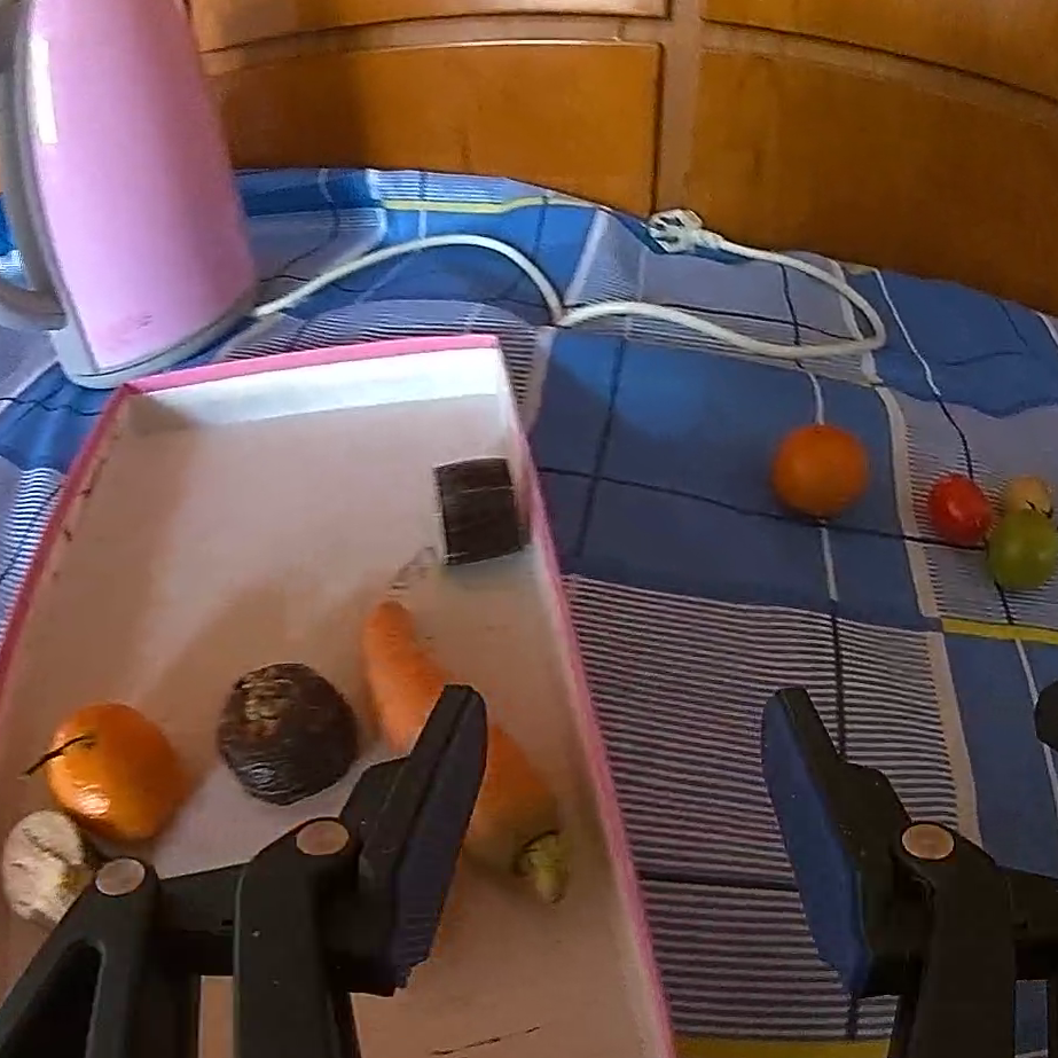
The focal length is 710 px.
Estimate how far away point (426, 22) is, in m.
0.381
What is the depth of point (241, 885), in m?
0.063
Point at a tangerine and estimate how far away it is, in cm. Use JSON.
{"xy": [112, 769], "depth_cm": 13.9}
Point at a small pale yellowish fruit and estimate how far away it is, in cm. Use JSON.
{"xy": [1029, 495], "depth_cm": 27.3}
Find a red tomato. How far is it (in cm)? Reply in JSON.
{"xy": [959, 509], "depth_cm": 26.6}
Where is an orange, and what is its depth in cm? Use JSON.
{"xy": [819, 469], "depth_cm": 26.4}
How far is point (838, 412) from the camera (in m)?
0.315
